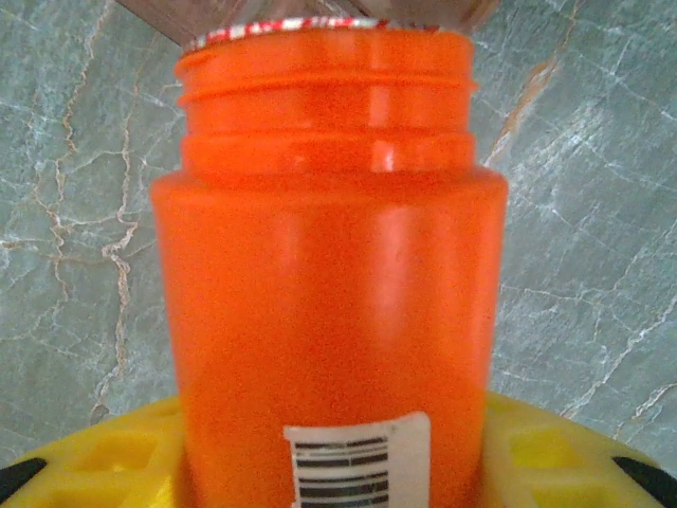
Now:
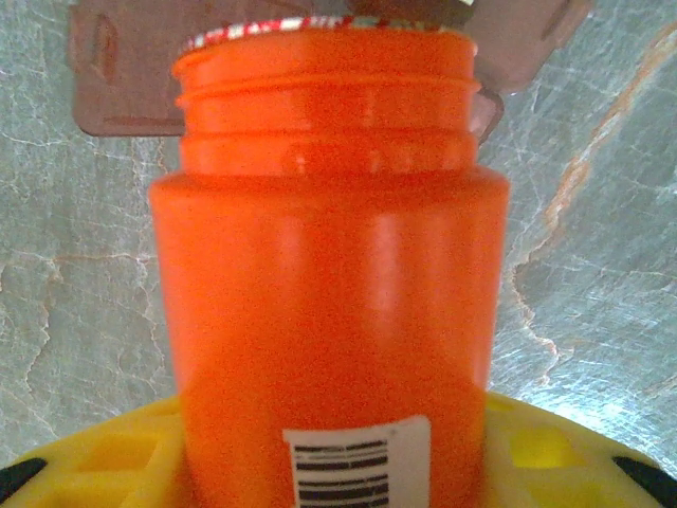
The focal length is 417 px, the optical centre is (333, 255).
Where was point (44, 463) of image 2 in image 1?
on the gripper
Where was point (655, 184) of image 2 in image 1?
[539, 201]
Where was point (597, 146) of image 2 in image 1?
[494, 160]
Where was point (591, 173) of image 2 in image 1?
hidden
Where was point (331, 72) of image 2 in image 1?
moved
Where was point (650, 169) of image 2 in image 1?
[534, 187]
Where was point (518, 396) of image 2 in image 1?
hidden
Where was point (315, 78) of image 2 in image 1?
moved
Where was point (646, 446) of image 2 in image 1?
hidden
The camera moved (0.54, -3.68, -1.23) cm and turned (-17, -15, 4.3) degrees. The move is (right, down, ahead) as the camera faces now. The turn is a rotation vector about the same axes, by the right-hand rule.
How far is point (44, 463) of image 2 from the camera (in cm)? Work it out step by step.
In image 1: it moves with the camera, so can't triangulate
Depth by eye ≈ 6.0 cm
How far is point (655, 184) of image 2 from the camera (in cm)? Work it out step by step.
In image 1: (539, 201)
Lens distortion: small
With the camera's turn undone = (539, 201) rotated by (17, 15, -4.3) degrees = (722, 13)
Disparity in y = 13 - 184 = -171 px
Pixels from centre = 13 - 255 = -242 px
Depth = (focal length · move down - pixels from centre · move ahead) / disparity = (417 · (-3.68) - (-242) · (-1.23)) / (-171) = (-1534.56 - 297.66) / (-171) = -1832.22 / (-171) = 10.7 cm
